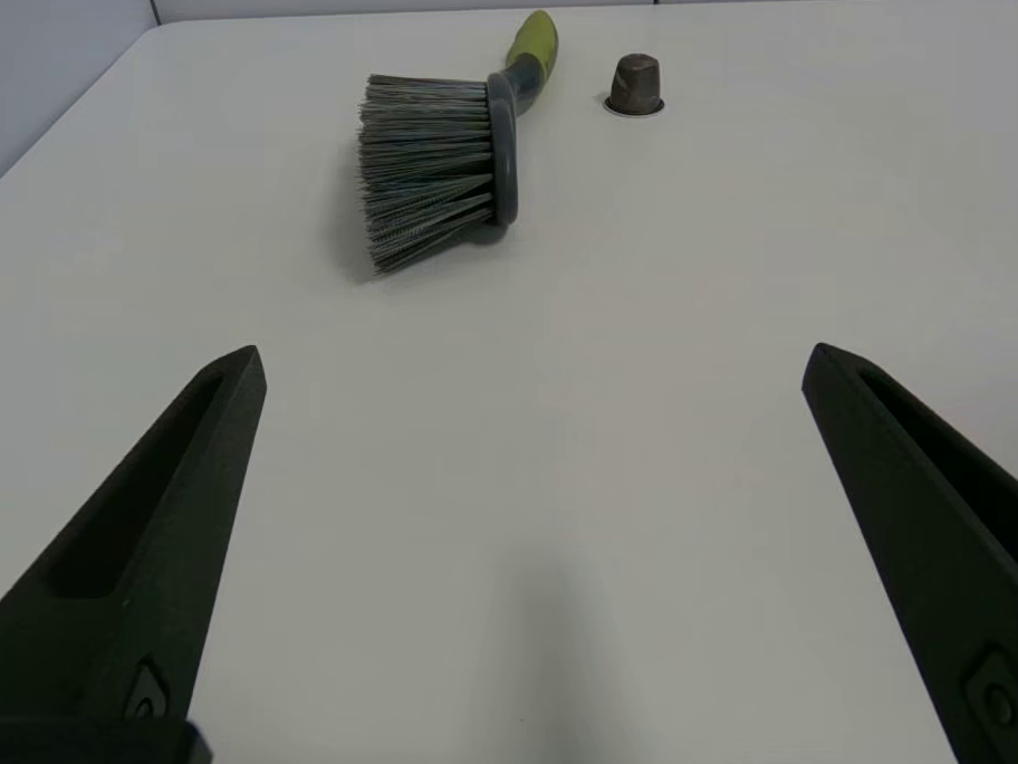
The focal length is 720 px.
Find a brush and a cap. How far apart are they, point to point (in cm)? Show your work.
Brush: pixel (445, 145), depth ≈ 32.1 cm
Cap: pixel (634, 85), depth ≈ 41.8 cm
Difference in the image plane ≈ 12.5 cm
Depth difference = 41.8 − 32.1 = 9.7 cm
Straight-line distance = √(difference in the image plane² + depth difference²) = √(12.5² + 9.7²) = 15.8 cm
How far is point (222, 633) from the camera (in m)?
0.198
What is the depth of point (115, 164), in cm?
41.0
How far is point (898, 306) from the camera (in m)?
0.291
